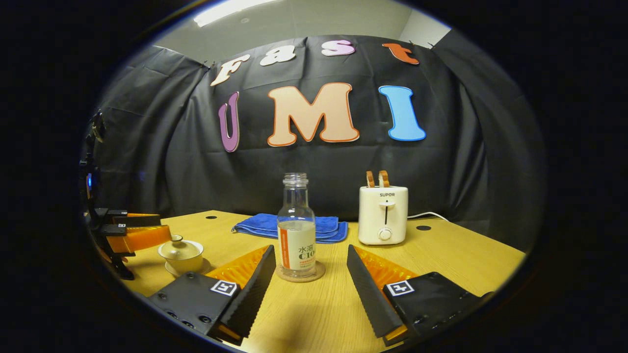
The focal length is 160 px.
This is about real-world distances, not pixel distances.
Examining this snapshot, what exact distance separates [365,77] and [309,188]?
60.5cm

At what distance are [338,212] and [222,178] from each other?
23.94 inches

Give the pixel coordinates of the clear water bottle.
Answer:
(296, 230)

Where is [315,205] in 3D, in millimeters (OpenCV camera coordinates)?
(4, 107, 604)

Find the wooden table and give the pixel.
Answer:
[441,255]

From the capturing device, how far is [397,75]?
48.8 cm

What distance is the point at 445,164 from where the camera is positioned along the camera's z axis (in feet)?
1.512

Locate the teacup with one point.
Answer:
[180,252]

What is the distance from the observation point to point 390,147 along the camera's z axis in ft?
1.706

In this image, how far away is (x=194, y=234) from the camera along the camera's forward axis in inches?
14.75

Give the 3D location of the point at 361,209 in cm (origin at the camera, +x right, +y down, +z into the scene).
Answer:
(11.6, 8.0, 36.9)

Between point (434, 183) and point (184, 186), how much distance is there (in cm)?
135.7

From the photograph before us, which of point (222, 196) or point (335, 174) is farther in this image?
point (222, 196)

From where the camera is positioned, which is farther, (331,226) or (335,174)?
(335,174)

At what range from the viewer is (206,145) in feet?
2.442

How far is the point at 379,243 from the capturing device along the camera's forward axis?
329 mm

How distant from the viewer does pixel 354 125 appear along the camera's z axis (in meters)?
0.547

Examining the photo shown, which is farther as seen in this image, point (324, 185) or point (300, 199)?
point (324, 185)

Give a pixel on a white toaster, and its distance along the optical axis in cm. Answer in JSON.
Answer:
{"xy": [382, 215], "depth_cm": 32.9}

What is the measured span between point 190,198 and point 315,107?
0.974 m

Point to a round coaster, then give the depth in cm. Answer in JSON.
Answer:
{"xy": [319, 270], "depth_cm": 24.3}

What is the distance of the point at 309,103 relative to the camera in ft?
1.905
